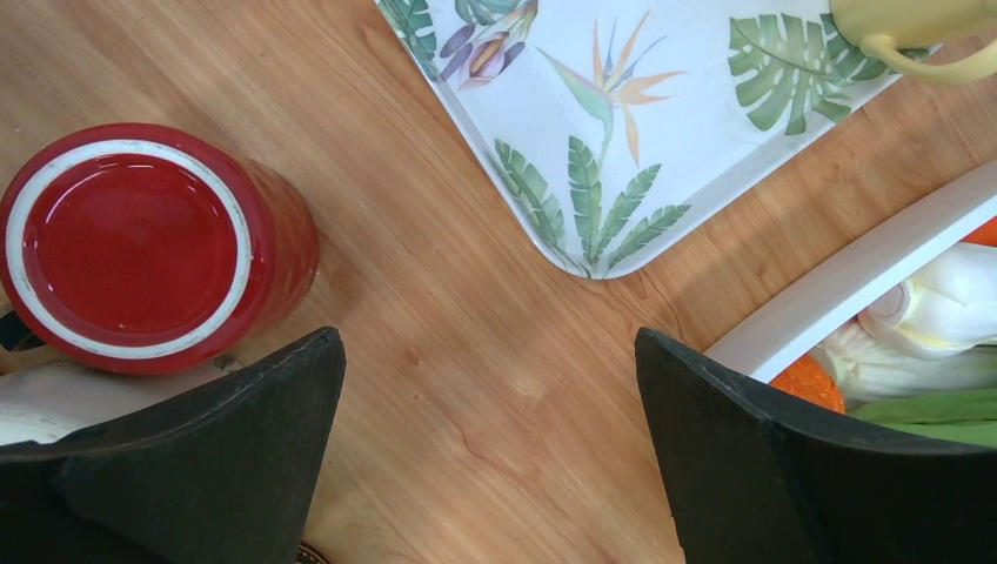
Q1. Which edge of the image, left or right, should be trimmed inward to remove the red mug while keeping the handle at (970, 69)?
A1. Left.

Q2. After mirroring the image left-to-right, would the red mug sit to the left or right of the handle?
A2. Right.

